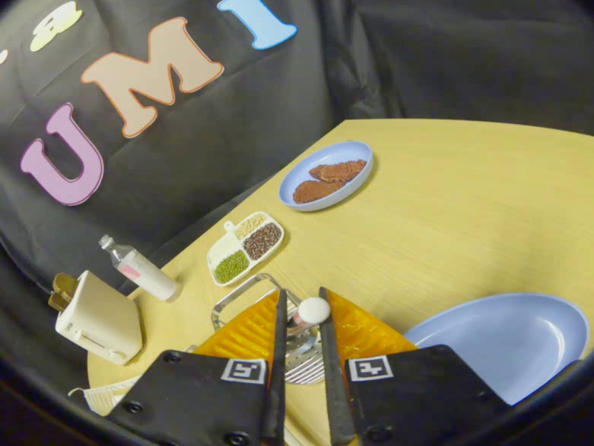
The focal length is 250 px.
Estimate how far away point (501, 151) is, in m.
0.32
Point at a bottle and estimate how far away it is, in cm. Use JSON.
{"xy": [131, 262], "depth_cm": 37.4}
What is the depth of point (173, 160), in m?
0.67
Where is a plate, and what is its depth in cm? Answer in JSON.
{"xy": [350, 150], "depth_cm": 54.8}
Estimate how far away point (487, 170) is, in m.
0.31
